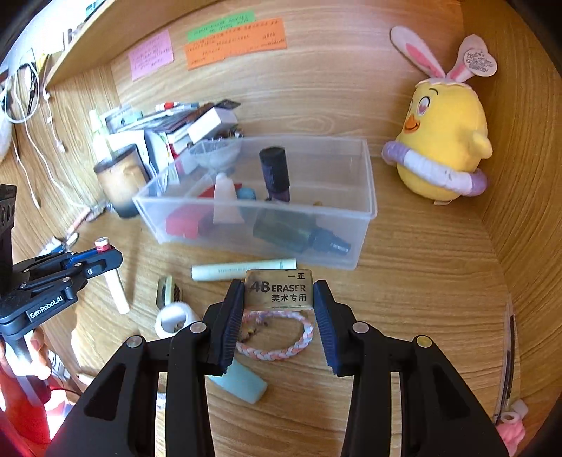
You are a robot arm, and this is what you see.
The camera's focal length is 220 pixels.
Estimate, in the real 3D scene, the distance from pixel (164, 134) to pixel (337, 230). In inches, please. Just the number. 13.8
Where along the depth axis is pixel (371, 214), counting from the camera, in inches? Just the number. 5.8
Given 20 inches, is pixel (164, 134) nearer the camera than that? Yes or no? yes
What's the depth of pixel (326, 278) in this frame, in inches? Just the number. 7.9
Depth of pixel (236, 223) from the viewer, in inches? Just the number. 7.8
